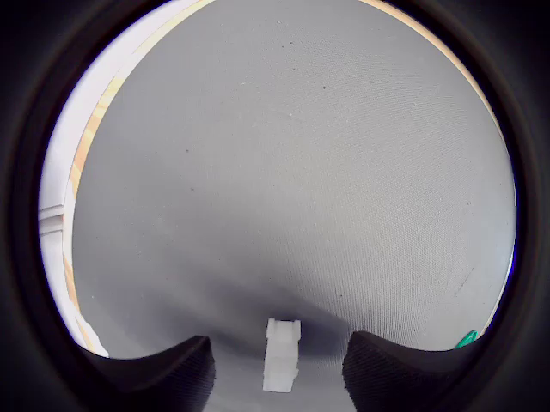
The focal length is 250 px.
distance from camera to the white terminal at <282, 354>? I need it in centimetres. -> The scene depth at the white terminal at <282, 354> is 6.4 cm.
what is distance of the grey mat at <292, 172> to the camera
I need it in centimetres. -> The depth of the grey mat at <292, 172> is 8.0 cm.
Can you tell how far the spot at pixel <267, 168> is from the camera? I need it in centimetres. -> The estimated depth of the spot at pixel <267, 168> from the camera is 8.0 cm.
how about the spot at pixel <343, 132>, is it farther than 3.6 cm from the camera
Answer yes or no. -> yes
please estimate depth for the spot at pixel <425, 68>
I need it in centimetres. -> In camera coordinates, the spot at pixel <425, 68> has a depth of 7.3 cm.
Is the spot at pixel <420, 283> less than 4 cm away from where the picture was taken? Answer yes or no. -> no
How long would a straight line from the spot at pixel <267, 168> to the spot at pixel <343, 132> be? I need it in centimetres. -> The actual distance between the spot at pixel <267, 168> and the spot at pixel <343, 132> is close to 2.9 cm.
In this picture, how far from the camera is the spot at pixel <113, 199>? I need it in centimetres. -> The depth of the spot at pixel <113, 199> is 8.5 cm.
